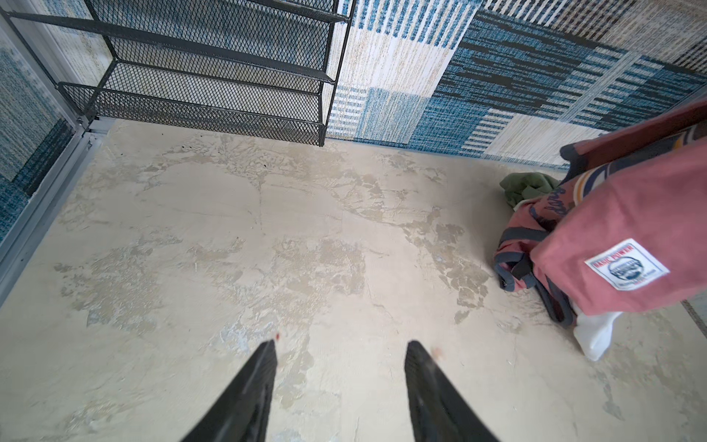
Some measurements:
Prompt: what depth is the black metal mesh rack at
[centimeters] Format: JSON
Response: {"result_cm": 36.9}

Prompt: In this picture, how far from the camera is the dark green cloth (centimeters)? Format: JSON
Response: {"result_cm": 52.6}

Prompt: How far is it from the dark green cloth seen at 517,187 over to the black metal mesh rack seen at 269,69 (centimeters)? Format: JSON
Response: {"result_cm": 53.0}

